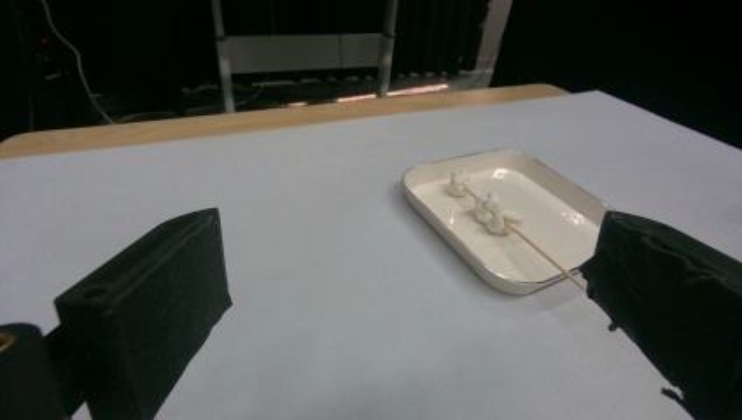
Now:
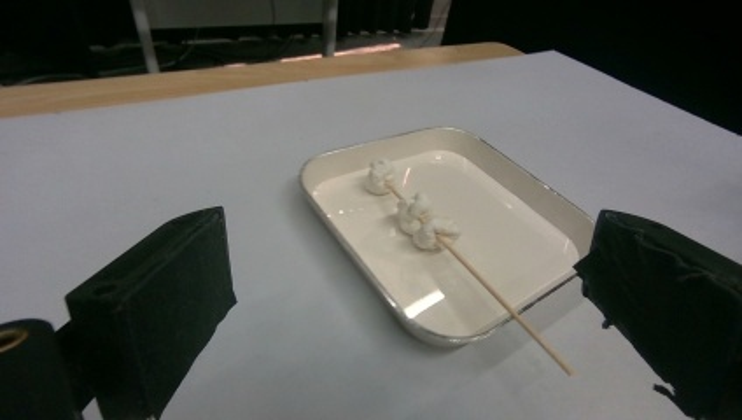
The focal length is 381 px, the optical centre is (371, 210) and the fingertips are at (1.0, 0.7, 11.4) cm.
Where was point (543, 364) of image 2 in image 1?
[587, 311]
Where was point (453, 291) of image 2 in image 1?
[518, 262]
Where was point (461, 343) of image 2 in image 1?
[525, 291]
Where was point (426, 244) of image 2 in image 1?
[497, 228]
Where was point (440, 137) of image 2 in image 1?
[502, 158]
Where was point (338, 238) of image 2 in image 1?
[433, 223]
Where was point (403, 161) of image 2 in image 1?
[475, 174]
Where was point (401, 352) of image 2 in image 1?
[482, 295]
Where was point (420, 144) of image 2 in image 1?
[488, 162]
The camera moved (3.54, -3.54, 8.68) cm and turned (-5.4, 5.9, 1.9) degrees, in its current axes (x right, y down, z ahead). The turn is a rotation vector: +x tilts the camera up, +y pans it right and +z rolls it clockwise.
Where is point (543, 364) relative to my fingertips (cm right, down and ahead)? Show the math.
In image 1: (587, 311)
Lens distortion: small
Without the rotation = (587, 311) rotated by (5.4, -5.9, -1.9) degrees = (537, 263)
Parallax in y = 263 - 364 = -101 px
Pixels from centre = 263 - 210 = 53 px
Depth = (focal length * move down - pixels from centre * move ahead) / parallax = (381 * (-3.54) - 53 * 8.68) / (-101) = (-1348.74 - 460.04) / (-101) = -1808.78 / (-101) = 17.9 cm
Right of the camera = (x - centre x) * depth / focal length = (543 - 371) * 17.9 / 381 = 8.1 cm
Down from the camera = (y - centre y) * depth / focal length = (364 - 210) * 17.9 / 381 = 7.2 cm
From the fingertips = (right, down, depth) - fingertips = (8.1, 7.2, 17.9) - (1.0, 0.7, 11.4) = (7.1, 6.5, 6.5) cm
Between the fingers? no
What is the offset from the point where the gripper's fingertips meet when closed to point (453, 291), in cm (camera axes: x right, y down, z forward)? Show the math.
In image 1: (518, 262)
Lens distortion: small
Without the rotation = (518, 262) rotated by (5.4, -5.9, -1.9) degrees = (475, 221)
Parallax in y = 221 - 291 = -70 px
Pixels from centre = 221 - 210 = 11 px
Depth = (focal length * move down - pixels from centre * move ahead) / parallax = (381 * (-3.54) - 11 * 8.68) / (-70) = (-1348.74 - 95.48) / (-70) = -1444.22 / (-70) = 20.6 cm
Right of the camera = (x - centre x) * depth / focal length = (453 - 371) * 20.6 / 381 = 4.4 cm
Down from the camera = (y - centre y) * depth / focal length = (291 - 210) * 20.6 / 381 = 4.4 cm
From the fingertips = (right, down, depth) - fingertips = (4.4, 4.4, 20.6) - (1.0, 0.7, 11.4) = (3.4, 3.7, 9.2) cm
Between the fingers? no
